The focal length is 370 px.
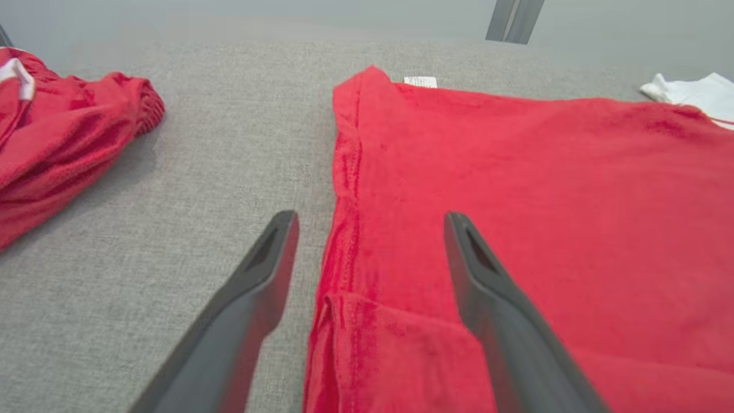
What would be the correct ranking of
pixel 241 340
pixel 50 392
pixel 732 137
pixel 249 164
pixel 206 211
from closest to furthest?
pixel 241 340 < pixel 50 392 < pixel 206 211 < pixel 249 164 < pixel 732 137

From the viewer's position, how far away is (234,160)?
22.4 cm

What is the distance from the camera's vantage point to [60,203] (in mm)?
185

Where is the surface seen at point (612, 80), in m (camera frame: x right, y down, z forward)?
(0.219, -0.113, 0.327)

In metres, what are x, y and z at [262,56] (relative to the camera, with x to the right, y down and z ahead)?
(-0.091, -0.130, 0.316)

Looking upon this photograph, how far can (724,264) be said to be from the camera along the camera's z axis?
0.196 meters

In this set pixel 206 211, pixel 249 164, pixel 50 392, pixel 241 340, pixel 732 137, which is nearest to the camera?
pixel 241 340

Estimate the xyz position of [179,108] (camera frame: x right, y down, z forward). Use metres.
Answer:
(-0.133, -0.070, 0.258)

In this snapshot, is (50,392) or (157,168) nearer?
(50,392)

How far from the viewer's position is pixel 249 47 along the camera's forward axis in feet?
1.076

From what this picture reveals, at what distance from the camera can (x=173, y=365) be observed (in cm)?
6.2

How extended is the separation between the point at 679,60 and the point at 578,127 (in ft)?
2.056

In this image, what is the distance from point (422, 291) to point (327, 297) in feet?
0.153

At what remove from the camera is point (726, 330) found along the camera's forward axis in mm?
173

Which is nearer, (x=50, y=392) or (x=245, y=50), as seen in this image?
(x=50, y=392)

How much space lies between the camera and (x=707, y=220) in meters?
0.216

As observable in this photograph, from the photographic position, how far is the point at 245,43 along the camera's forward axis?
1.090 ft

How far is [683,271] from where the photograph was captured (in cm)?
19.2

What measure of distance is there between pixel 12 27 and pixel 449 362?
1019mm

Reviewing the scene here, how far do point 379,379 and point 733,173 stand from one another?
0.914 feet

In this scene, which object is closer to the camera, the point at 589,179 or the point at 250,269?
the point at 250,269

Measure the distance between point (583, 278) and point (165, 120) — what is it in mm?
271
